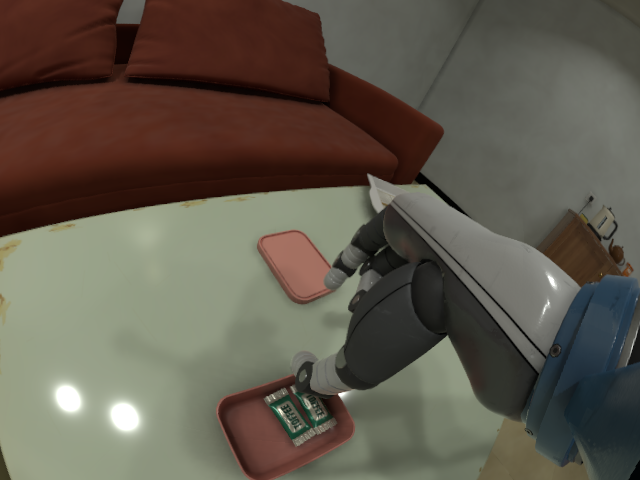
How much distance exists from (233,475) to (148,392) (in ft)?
0.358

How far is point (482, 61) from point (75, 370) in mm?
2798

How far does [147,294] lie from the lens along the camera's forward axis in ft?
0.803

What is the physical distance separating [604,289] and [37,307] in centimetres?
41.4

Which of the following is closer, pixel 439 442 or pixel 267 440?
pixel 267 440

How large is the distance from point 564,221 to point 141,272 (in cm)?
226.4

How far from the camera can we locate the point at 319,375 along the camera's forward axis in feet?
0.487

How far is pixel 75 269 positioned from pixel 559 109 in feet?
8.700

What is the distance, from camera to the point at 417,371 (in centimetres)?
31.5

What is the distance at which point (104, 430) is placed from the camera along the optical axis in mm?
127

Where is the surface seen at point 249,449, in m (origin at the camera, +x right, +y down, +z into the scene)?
(-0.065, 0.192, 0.177)

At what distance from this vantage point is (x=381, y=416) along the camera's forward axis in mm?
249

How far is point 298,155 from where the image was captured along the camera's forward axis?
1.894 ft

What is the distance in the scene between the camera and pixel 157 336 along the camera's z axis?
0.219m

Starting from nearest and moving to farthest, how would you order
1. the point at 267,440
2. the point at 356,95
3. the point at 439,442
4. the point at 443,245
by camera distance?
the point at 443,245, the point at 267,440, the point at 439,442, the point at 356,95

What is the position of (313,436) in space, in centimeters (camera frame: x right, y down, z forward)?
(-0.7, 19.7, 20.8)

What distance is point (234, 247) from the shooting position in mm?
351

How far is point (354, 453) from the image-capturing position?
8.13 inches

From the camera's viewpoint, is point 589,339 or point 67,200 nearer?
point 589,339

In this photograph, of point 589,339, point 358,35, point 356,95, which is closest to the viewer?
point 589,339

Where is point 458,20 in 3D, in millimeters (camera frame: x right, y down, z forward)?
(1238, -1962, 1485)

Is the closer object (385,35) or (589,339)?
(589,339)

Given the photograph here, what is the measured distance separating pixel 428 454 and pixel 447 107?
2529mm
